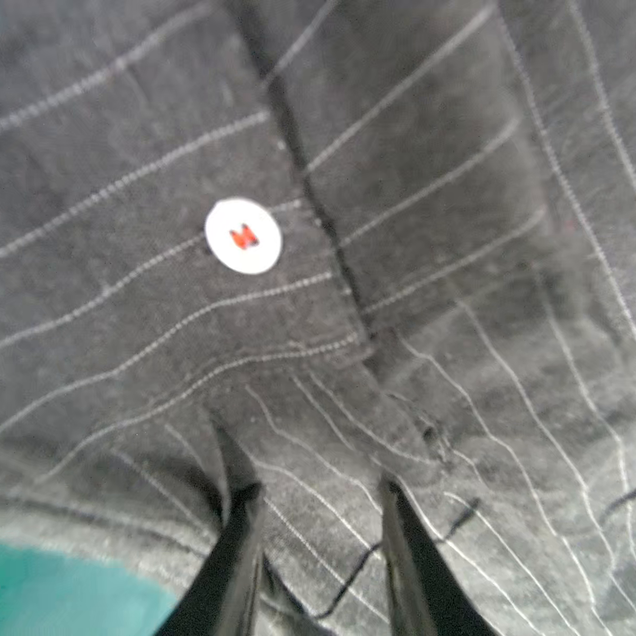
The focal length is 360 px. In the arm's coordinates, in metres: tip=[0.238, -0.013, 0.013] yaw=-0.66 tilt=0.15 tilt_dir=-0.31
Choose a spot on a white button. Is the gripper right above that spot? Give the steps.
White button: at (242, 236)
Spot straight below the gripper: (315, 486)
Error right in the image ≈ -0.015 m
Error up in the image ≈ 0.068 m
Image right, in the arm's axes = (cos(yaw), sin(yaw)) = (cos(-0.66), sin(-0.66)) = (0.790, -0.613)
Image up, in the arm's axes = (-sin(yaw), cos(yaw)) = (0.613, 0.790)
Move = error right × image right + error up × image up = -0.015 × (0.790, -0.613) + 0.068 × (0.613, 0.790) = (0.030, 0.063) m
New position = tip + move = (0.238, -0.013) + (0.030, 0.063) = (0.268, 0.050) m
Distance to move = √(0.030² + 0.063²) = 0.070 m
Lined up (within 0.02 m)? 0.070 ≥ 0.02, so no
